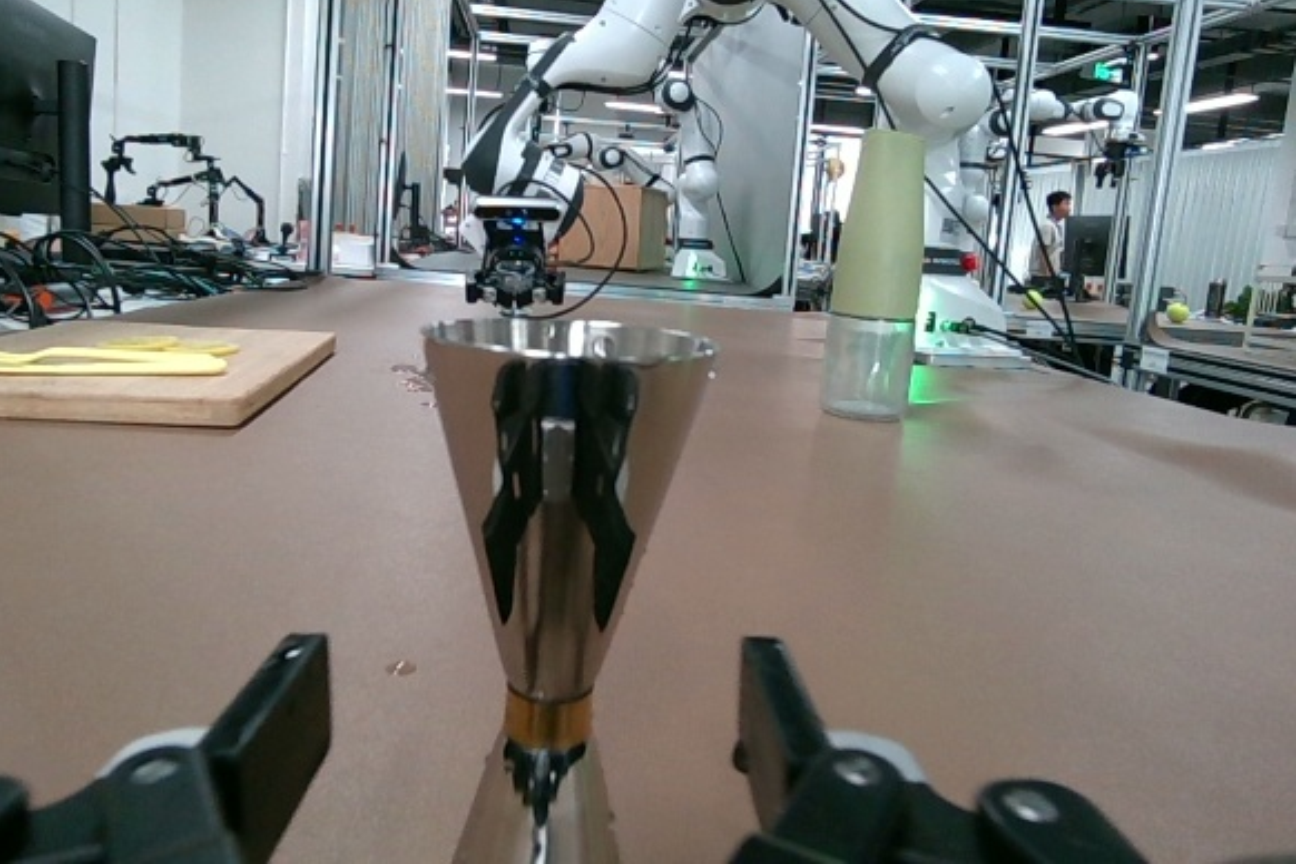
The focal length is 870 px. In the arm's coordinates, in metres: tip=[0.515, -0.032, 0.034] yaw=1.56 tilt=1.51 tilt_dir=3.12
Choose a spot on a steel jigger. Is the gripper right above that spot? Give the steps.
Steel jigger: pixel (564, 555)
Spot straight below the gripper: below the image
Offset right in the image: about 0.004 m
Offset up in the image: about -0.037 m, after correcting for the viewing angle (in raw pixels, the point is above the landing spot)
Image right, in the arm's axes = (cos(yaw), sin(yaw)) = (cos(1.56), sin(1.56)) = (0.011, 1.000)
Image up, in the arm's axes = (-sin(yaw), cos(yaw)) = (-1.000, 0.011)
Move = offset right * image right + offset up * image up = 0.004 * (0.011, 1.000) + (-0.037) * (-1.000, 0.011) = (0.037, 0.004) m
Target = tip + move = (0.515, -0.032) + (0.037, 0.004) = (0.552, -0.028) m
Length of the move = sqrt(0.037^2 + 0.004^2) = 0.037 m
Lined up (within 0.02 m)? 0.037 >= 0.02, so no
